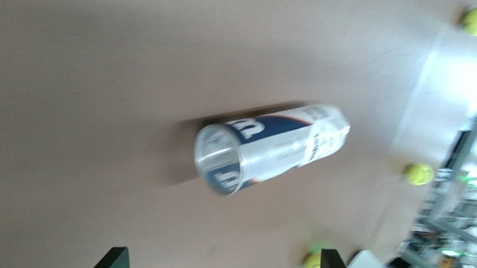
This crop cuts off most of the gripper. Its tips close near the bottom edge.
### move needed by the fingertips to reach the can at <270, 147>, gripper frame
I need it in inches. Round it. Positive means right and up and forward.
+1, +2, +7

